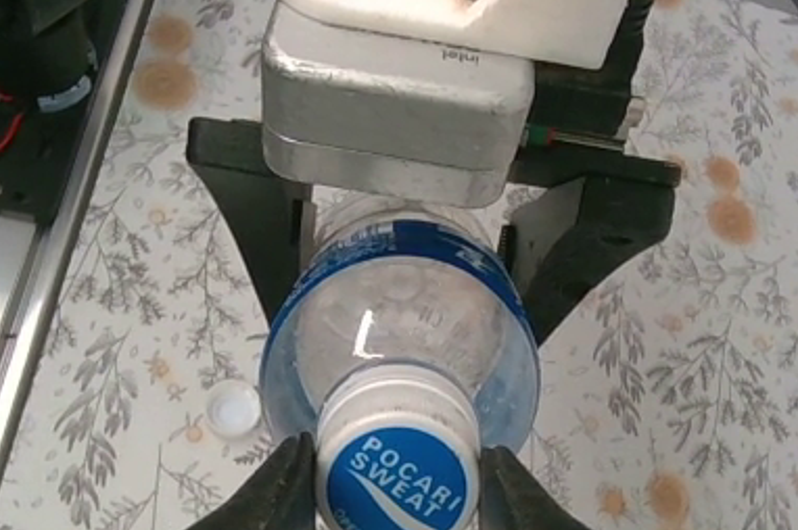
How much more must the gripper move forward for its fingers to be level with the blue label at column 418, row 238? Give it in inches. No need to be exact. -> roughly 2 in
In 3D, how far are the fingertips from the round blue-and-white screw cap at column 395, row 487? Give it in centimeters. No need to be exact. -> roughly 1 cm
